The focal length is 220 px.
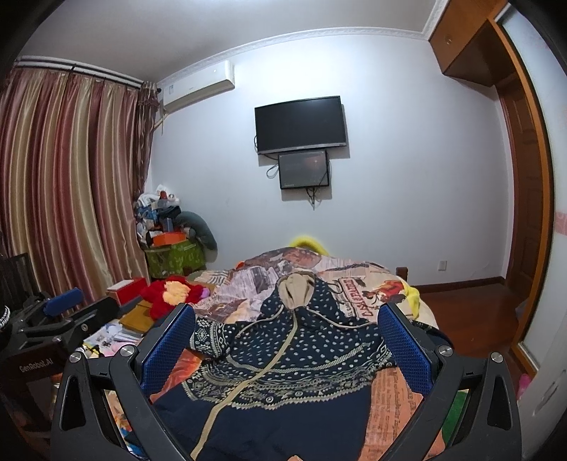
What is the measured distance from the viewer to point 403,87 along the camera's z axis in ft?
4.383

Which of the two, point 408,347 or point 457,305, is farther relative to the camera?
point 457,305

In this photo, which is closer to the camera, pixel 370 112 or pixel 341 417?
pixel 341 417

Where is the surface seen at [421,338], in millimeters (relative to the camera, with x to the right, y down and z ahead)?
(58, 42, 73)

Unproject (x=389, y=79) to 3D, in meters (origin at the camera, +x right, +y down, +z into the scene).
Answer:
(0.906, -1.393, 1.349)

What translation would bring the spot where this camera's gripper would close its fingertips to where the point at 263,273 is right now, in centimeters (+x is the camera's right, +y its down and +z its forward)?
(-10.2, 11.9, 86.0)

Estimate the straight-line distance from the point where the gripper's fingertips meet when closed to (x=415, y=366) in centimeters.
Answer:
8.3

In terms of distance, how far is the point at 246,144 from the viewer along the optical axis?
5.866 feet

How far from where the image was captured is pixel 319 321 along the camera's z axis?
583mm

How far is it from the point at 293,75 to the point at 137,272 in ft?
7.494

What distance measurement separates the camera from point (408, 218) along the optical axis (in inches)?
62.96

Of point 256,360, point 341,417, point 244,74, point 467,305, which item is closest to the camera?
point 341,417

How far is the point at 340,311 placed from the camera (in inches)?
23.46

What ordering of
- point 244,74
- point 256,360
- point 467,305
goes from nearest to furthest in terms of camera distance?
point 256,360, point 467,305, point 244,74

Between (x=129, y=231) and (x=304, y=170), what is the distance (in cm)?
167.4

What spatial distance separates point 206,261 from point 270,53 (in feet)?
7.247

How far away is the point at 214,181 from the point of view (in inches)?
75.90

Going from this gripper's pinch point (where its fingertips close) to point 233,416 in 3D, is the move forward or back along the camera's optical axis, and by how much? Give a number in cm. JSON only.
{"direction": "forward", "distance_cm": 10.4}

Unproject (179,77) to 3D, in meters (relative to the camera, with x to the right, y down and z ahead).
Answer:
(-1.221, -1.866, 1.766)

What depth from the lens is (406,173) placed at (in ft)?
4.994

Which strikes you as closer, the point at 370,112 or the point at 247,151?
the point at 370,112

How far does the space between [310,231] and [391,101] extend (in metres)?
1.355

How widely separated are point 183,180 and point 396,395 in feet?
7.561

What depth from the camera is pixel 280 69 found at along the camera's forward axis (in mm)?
1552

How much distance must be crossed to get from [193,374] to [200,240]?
1.653 metres

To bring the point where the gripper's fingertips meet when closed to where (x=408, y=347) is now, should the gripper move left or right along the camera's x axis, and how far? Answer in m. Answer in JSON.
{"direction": "right", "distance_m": 0.051}

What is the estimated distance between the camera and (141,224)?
179.7cm
